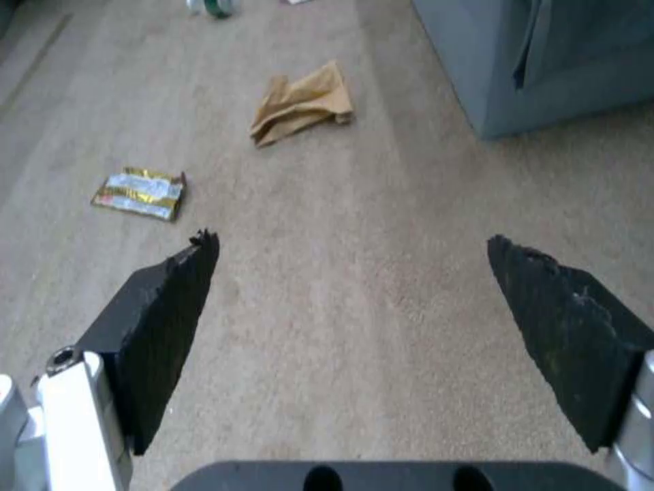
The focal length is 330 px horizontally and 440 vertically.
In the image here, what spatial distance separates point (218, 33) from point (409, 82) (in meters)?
0.552

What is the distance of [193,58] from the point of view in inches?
32.75

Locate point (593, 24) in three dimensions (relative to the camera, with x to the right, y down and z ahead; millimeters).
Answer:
(271, -171, 338)

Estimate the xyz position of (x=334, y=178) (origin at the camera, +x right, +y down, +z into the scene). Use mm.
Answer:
(10, -82, 528)

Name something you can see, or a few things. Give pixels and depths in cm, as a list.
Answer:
- gold wrapper [139,193]: 59.4 cm

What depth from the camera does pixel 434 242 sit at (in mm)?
436

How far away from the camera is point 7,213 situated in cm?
65.0

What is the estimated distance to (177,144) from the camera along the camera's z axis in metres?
0.655

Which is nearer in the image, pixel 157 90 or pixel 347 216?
pixel 347 216

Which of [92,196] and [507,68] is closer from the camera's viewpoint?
[507,68]

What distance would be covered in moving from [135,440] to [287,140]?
0.557 metres

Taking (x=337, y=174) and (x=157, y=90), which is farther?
(x=157, y=90)

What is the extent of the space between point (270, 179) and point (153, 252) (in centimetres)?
20.5

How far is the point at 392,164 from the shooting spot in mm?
519

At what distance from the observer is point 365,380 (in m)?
0.366

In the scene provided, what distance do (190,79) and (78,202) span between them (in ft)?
1.043

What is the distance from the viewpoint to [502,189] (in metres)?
0.455

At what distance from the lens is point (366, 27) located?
739 millimetres
